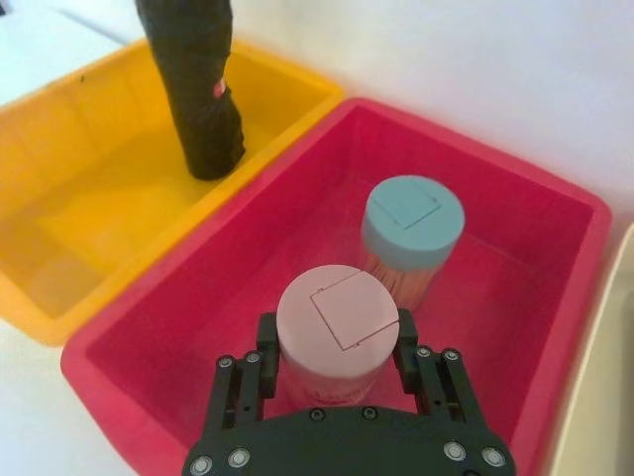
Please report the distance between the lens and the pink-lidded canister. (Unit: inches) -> 6.2
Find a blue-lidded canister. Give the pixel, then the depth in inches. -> (413,221), 7.6 in
